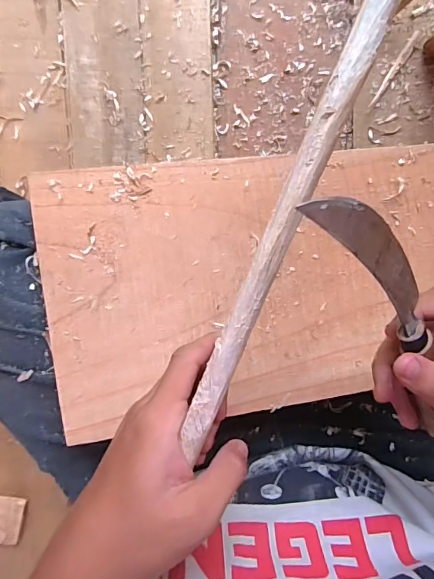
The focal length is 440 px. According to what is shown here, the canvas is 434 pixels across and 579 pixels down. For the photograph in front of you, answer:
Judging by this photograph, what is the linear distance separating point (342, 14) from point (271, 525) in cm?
57.7

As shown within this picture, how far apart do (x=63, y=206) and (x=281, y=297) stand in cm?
18.1

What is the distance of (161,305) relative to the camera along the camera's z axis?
34.9 cm

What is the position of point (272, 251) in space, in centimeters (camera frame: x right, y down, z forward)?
(2.6, -1.8, 20.1)

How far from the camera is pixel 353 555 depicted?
322 millimetres

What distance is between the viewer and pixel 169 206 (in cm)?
34.4

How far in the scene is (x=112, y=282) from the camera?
0.348 metres

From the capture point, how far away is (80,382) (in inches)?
13.85

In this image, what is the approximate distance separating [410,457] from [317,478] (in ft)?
0.459

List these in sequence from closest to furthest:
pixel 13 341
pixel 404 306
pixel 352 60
pixel 352 60 → pixel 404 306 → pixel 13 341

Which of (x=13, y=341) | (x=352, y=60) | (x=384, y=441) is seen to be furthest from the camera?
(x=384, y=441)

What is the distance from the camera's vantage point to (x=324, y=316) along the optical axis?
0.357 m

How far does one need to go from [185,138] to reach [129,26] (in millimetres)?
148

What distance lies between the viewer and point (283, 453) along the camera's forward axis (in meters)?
0.391

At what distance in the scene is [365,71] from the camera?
168 millimetres

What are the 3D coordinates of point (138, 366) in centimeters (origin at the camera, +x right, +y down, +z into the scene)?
(-5.9, 5.9, 35.3)

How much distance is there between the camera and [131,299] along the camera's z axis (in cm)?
34.9

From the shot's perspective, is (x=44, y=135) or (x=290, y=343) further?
(x=44, y=135)

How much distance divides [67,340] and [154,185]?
134 mm

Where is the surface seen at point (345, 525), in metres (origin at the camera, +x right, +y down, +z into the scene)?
(0.101, 0.182, 0.339)

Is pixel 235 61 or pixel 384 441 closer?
pixel 384 441

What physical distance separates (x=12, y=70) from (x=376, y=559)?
2.078 ft

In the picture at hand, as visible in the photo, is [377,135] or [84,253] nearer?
[84,253]
